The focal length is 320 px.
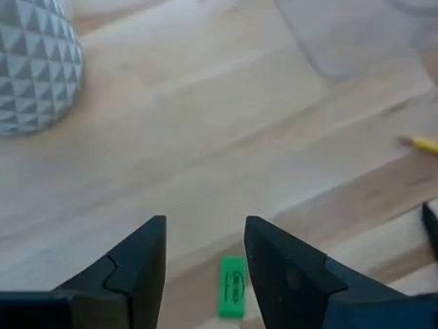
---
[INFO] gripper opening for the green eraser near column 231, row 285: 1.9 centimetres
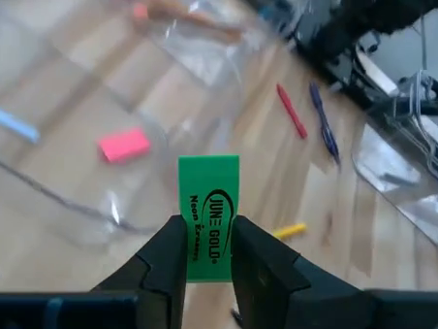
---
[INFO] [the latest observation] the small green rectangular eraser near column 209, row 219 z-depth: 10.0 centimetres
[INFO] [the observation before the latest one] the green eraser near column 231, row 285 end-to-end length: 4.9 centimetres
